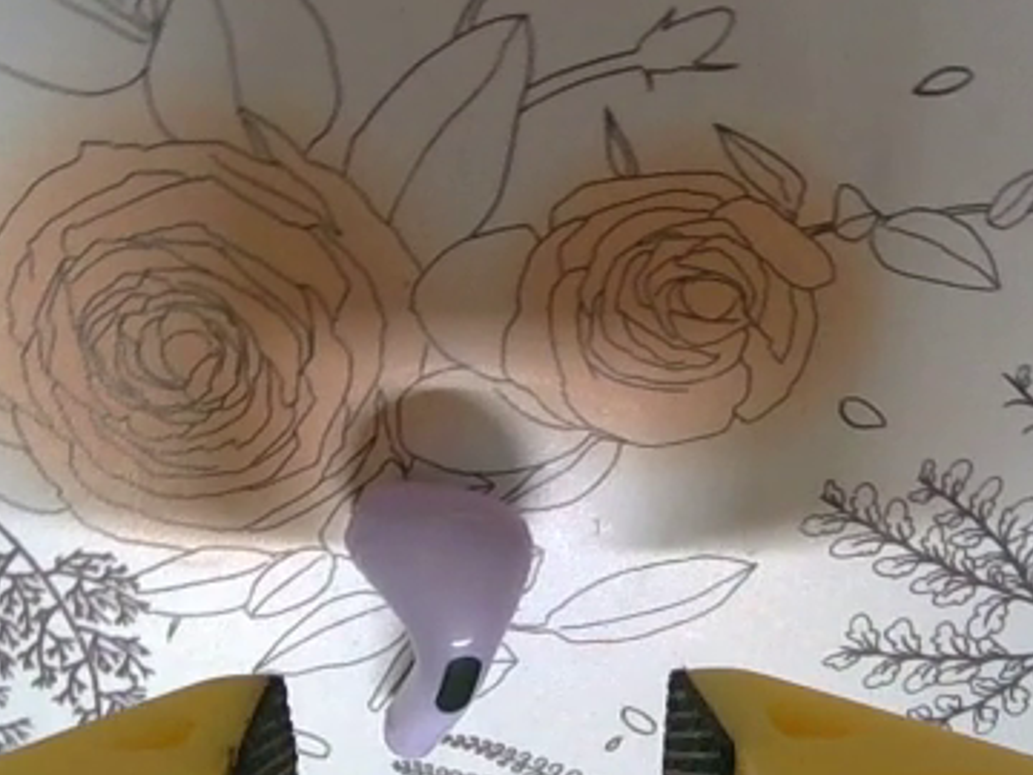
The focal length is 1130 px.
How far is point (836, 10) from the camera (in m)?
0.09
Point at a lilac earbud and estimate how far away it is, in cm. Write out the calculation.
Pixel: (443, 552)
Edge pixels: (428, 485), (470, 703)
Size in pixels = √((470 - 428)² + (703 - 485)²) = 222 px
Real size ≈ 2.1 cm
Distance from the camera = focal length · real size / size in pixels = 1130 · 2.1 / 222 = 10.7 cm
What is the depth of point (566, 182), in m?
0.09
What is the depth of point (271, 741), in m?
0.09
